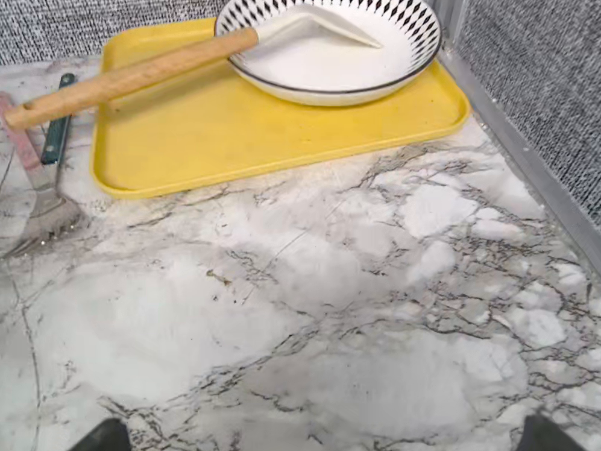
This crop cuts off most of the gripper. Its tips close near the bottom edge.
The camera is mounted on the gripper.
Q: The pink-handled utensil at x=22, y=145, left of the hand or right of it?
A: left
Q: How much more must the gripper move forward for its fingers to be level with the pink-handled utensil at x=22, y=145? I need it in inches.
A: 9.6
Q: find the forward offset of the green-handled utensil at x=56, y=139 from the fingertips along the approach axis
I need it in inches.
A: 9.9
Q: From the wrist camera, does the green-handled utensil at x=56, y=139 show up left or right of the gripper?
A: left
